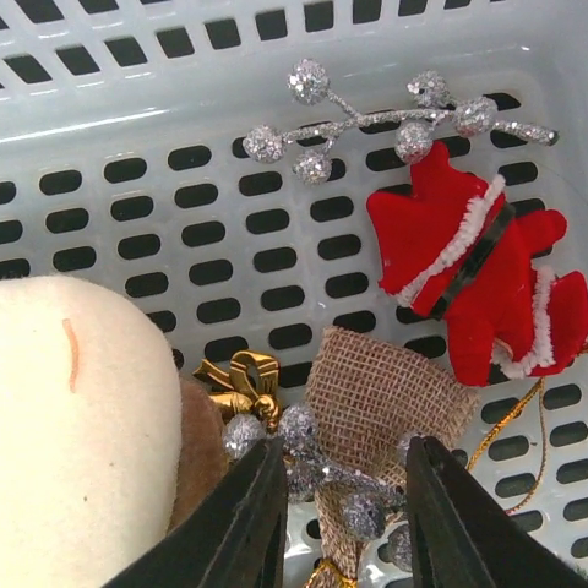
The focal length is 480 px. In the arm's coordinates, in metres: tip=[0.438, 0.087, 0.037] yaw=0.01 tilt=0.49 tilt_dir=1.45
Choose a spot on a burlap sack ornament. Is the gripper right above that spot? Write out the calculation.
Burlap sack ornament: at (376, 398)
Spot straight below the gripper: (345, 449)
Gap right in the picture ≈ 0.007 m
Gap up in the picture ≈ 0.011 m
Picture right, in the arm's axes = (cos(yaw), sin(yaw)) = (cos(0.01), sin(0.01)) = (1.000, 0.010)
Picture up, in the arm's axes = (-sin(yaw), cos(yaw)) = (-0.010, 1.000)
Move = gap right × picture right + gap up × picture up = 0.007 × (1.000, 0.010) + 0.011 × (-0.010, 1.000) = (0.007, 0.011) m
New position = tip + move = (0.438, 0.087) + (0.007, 0.011) = (0.445, 0.098) m
Distance to move = √(0.007² + 0.011²) = 0.013 m
Lined up (within 0.02 m)? 0.013 < 0.02, so yes
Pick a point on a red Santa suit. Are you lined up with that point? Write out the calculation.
Red Santa suit: at (480, 282)
Spot straight below the gripper: (345, 449)
Gap right in the picture ≈ 0.030 m
Gap up in the picture ≈ 0.037 m
Picture right, in the arm's axes = (cos(yaw), sin(yaw)) = (cos(0.01), sin(0.01)) = (1.000, 0.010)
Picture up, in the arm's axes = (-sin(yaw), cos(yaw)) = (-0.010, 1.000)
Move = gap right × picture right + gap up × picture up = 0.030 × (1.000, 0.010) + 0.037 × (-0.010, 1.000) = (0.030, 0.037) m
New position = tip + move = (0.438, 0.087) + (0.030, 0.037) = (0.468, 0.124) m
Distance to move = √(0.030² + 0.037²) = 0.048 m
Lined up (within 0.02 m)? 0.048 ≥ 0.02, so no
